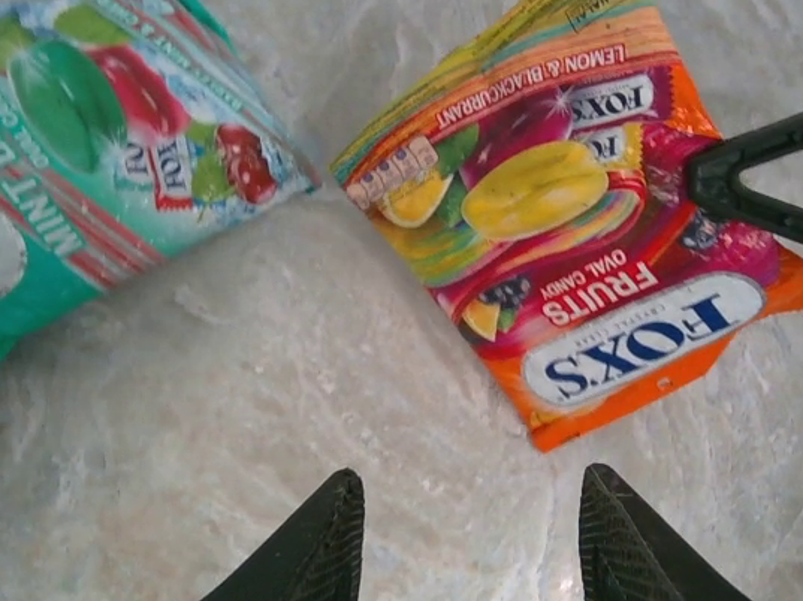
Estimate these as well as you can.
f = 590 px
If sunlight bounced off a mirror at the orange packet at x=521, y=180 and landed on the green packet at x=139, y=144, which way in the frame would the reflected light travel, right or left?
left
If the image were rotated a full 360 degrees, which side would the green packet at x=139, y=144 be on, left or right?
left
